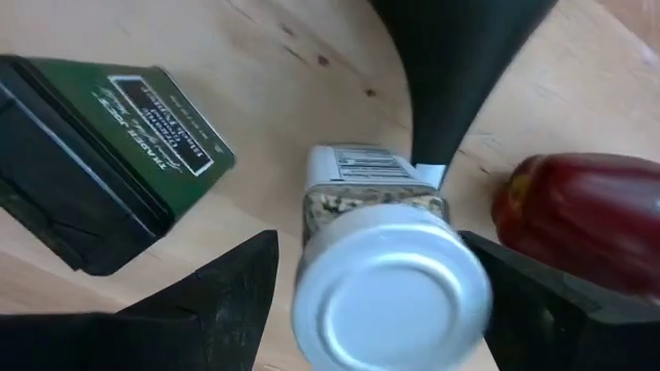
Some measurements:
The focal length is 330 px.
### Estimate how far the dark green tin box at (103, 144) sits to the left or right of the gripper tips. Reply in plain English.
2.9 inches left, approximately.

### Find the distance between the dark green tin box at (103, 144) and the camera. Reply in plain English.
Around 3.5 inches.

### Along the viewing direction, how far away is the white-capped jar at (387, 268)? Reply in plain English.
Approximately 2.6 inches.

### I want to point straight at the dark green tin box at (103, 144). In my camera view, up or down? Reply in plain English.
Up from the camera's view.

